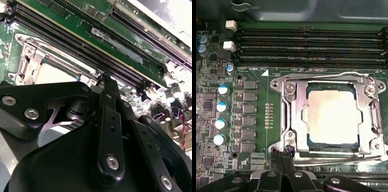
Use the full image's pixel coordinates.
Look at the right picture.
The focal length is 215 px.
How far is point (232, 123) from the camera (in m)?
0.184
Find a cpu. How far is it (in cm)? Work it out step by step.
Position in the image: (333, 116)
Endpoints: (307, 117), (361, 117)
Apparent size = 361 − 307 = 54 px
Physical size ≈ 4.5 cm
Distance = focal length × physical size / apparent size = 215 × 4.5 / 54 = 17.9 cm
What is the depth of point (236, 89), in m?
0.193
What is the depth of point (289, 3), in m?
0.190
